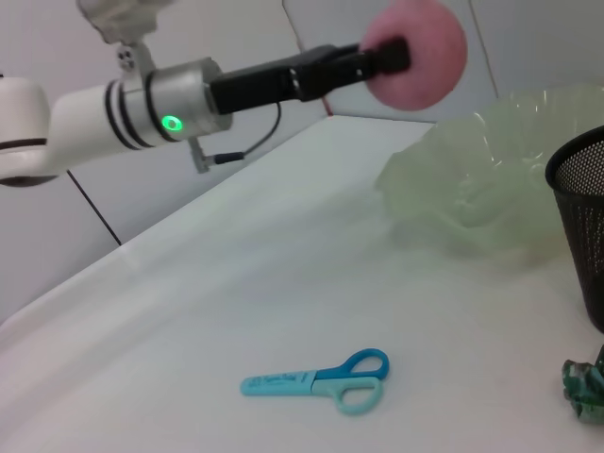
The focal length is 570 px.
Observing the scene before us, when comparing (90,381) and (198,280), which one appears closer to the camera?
(90,381)

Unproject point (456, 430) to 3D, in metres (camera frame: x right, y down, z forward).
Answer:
(0.085, 0.116, 0.330)

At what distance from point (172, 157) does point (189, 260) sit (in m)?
0.23

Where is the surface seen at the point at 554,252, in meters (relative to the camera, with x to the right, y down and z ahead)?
(0.182, 0.018, 0.426)

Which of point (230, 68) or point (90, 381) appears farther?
point (230, 68)

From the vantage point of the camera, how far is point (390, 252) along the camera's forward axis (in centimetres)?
52.2

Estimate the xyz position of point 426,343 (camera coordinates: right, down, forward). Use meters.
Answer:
(0.082, 0.081, 0.401)

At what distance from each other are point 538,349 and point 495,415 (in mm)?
55

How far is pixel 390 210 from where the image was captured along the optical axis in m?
0.48

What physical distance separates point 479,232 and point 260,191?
442 mm

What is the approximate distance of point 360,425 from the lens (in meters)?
0.36

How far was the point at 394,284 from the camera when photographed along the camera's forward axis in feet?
1.56

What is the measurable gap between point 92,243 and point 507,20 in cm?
63.4

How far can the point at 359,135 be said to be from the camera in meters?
0.82

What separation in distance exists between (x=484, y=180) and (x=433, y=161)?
0.05 metres

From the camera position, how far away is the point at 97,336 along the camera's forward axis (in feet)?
2.06

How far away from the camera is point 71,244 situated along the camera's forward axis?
0.84 meters

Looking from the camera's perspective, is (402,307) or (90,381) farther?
(90,381)

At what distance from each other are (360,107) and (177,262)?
38.0 cm

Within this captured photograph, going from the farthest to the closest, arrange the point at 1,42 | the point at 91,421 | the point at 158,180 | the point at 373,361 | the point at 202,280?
the point at 158,180 > the point at 1,42 > the point at 202,280 > the point at 91,421 > the point at 373,361

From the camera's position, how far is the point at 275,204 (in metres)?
0.74

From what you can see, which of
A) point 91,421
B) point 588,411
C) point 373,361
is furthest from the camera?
point 91,421

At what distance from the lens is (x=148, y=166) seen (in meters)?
0.86
